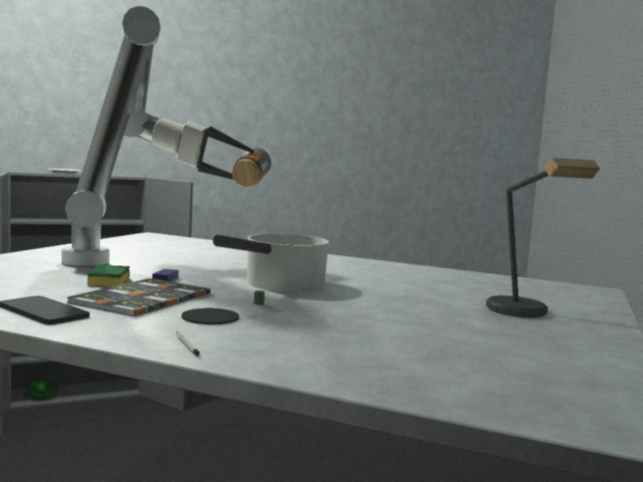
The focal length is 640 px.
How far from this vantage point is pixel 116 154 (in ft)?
4.656

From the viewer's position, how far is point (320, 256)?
130.2 cm

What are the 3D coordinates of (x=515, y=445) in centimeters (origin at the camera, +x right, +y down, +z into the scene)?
(20.2, 21.3, 66.7)

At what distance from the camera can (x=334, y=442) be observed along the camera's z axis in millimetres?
2600

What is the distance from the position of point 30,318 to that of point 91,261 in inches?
17.13

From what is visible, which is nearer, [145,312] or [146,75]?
[145,312]

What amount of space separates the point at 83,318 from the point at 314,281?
1.547 ft

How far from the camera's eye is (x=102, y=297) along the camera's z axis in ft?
3.598

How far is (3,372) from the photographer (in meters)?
2.473

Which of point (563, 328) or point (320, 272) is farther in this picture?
point (320, 272)

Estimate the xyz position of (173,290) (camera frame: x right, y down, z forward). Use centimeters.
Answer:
(-27.4, 9.1, 118.4)

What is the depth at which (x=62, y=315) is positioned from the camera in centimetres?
97.9

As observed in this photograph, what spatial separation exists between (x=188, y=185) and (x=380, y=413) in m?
2.103

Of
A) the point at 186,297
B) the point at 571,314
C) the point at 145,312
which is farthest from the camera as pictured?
the point at 571,314

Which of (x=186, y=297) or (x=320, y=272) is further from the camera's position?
(x=320, y=272)

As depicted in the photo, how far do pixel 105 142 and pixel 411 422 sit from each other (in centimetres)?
98.4

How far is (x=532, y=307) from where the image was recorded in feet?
3.914

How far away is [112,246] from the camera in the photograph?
5.588 ft

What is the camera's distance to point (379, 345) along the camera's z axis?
954 millimetres

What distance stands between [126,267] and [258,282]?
0.879 feet

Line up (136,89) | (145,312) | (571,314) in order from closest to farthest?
1. (145,312)
2. (571,314)
3. (136,89)

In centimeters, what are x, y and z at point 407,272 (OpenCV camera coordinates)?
(21.1, 7.8, 157.9)

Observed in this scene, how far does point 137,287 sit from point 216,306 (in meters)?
0.170
